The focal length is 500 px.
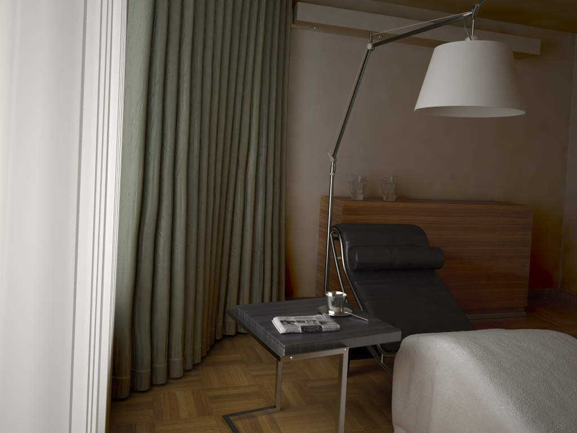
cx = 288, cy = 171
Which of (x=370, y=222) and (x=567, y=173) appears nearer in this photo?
(x=370, y=222)

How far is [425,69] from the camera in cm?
416

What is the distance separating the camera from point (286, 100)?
3.57 metres

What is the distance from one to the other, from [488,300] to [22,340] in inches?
161

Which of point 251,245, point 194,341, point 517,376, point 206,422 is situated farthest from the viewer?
point 251,245

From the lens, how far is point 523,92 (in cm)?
447

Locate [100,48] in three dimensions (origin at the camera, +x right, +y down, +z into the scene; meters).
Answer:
(-0.19, -0.12, 0.51)

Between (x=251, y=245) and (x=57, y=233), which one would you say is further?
(x=251, y=245)

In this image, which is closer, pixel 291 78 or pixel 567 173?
pixel 291 78

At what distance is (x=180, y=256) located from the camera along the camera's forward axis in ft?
8.36

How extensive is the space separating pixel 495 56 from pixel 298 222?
7.28 ft

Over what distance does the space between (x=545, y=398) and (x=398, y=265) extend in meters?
1.18

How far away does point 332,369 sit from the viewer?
280cm

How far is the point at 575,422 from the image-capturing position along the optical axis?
157cm

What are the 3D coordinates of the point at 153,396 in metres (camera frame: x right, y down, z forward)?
(-0.65, 1.08, 2.39)

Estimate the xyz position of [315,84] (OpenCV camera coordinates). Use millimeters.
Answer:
(213, -675, 3870)

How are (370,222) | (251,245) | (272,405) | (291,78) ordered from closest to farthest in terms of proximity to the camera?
(272,405) < (251,245) < (370,222) < (291,78)

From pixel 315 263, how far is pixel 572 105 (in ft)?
9.38

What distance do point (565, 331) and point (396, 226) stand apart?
1760mm

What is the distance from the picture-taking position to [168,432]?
209 cm

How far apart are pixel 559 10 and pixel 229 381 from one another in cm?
371

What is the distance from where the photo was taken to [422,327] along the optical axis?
2528 millimetres

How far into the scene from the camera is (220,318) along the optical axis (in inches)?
123
